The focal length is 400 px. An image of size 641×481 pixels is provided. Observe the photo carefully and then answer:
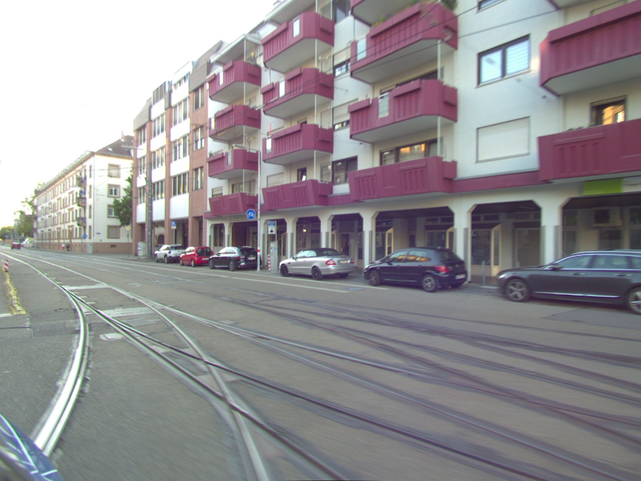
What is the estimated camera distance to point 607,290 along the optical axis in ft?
31.2

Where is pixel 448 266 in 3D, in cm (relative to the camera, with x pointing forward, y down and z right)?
(1335, 86, 434)

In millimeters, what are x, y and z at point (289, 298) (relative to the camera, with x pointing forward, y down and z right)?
(11673, 1624, -895)

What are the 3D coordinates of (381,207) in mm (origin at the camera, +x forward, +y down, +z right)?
(18318, -1472, 2832)

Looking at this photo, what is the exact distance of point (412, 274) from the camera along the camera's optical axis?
14.1 metres

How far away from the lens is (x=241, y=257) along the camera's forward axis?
24.0 meters

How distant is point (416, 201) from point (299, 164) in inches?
343

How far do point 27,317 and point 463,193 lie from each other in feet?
45.3

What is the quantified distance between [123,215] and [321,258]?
50923 mm

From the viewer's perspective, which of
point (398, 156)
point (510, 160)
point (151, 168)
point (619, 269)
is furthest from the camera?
point (151, 168)

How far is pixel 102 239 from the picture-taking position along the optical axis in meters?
63.3

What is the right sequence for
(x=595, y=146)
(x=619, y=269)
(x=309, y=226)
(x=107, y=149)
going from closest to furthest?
(x=619, y=269)
(x=595, y=146)
(x=309, y=226)
(x=107, y=149)

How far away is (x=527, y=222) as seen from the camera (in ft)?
55.8

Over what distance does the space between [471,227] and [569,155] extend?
463cm

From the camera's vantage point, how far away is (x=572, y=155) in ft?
36.4

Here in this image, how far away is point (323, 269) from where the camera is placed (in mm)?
17525

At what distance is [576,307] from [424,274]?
189 inches

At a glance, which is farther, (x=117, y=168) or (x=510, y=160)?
(x=117, y=168)

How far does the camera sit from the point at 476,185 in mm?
14163

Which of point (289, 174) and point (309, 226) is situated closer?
point (289, 174)

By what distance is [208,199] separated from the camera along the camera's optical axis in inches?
1286

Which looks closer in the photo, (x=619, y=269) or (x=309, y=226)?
(x=619, y=269)

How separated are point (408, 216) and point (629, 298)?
1207 cm
